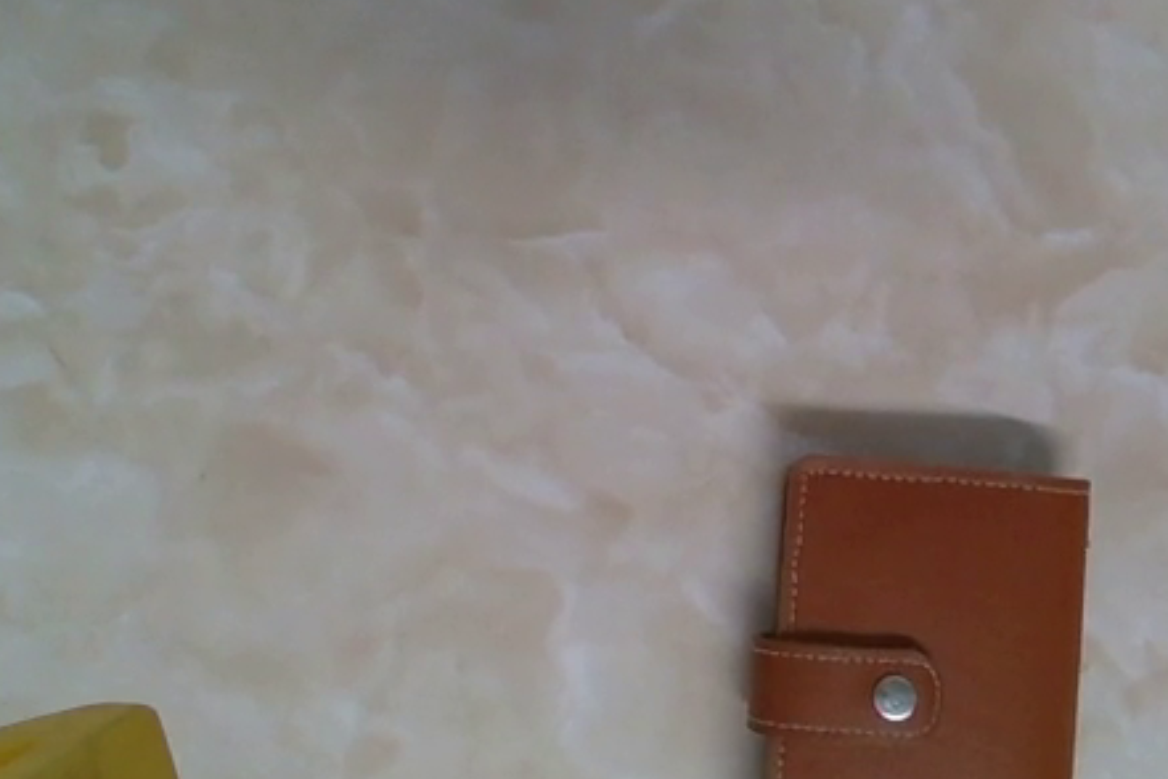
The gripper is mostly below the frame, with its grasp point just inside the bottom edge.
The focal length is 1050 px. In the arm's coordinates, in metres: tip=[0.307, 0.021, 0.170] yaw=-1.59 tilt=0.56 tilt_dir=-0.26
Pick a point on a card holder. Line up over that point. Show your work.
Card holder: pixel (925, 695)
Where the gripper would land: (592, 583)
Offset right in the picture: about 0.072 m
Offset up in the picture: about -0.023 m
Picture right, in the arm's axes = (cos(yaw), sin(yaw)) = (cos(-1.59), sin(-1.59)) = (-0.019, -1.000)
Picture up, in the arm's axes = (-sin(yaw), cos(yaw)) = (1.000, -0.019)
Move = offset right * picture right + offset up * picture up = 0.072 * (-0.019, -1.000) + (-0.023) * (1.000, -0.019) = (-0.024, -0.072) m
New position = tip + move = (0.307, 0.021) + (-0.024, -0.072) = (0.283, -0.051) m
Distance to move = sqrt((-0.024)^2 + (-0.072)^2) = 0.076 m
Lined up to begin with (within 0.02 m)? 0.076 >= 0.02, so no
